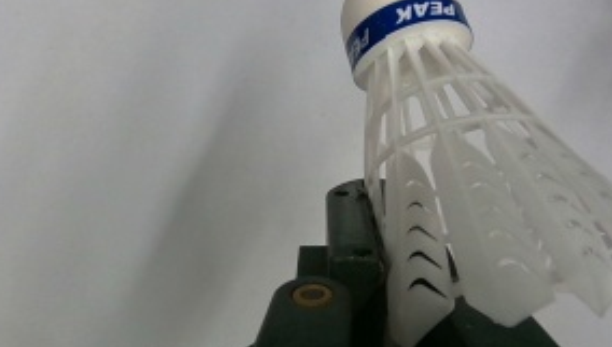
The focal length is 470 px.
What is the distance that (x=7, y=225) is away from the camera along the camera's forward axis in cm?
22.0

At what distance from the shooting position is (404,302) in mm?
75

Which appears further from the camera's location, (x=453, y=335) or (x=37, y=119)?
(x=37, y=119)

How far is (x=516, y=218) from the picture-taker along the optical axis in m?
0.08

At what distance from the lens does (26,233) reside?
220mm

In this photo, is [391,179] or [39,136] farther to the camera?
[39,136]

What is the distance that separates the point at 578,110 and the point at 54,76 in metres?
0.25

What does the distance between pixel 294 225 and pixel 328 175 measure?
2.9 cm

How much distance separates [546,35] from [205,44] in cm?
16.5

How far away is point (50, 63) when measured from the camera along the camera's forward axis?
223mm

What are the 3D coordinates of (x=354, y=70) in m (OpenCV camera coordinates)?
(0.012, -0.026, 0.119)

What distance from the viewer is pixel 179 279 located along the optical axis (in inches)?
8.72

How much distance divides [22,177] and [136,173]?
5.2 cm

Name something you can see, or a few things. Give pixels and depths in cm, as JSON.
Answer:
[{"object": "white plastic shuttlecock", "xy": [468, 173], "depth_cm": 8.2}]

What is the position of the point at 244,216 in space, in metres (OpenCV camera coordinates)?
(-0.029, 0.021, 0.223)

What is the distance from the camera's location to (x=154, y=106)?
22.4cm

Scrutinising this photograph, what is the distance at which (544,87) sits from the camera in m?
0.23

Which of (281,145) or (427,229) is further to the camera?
(281,145)
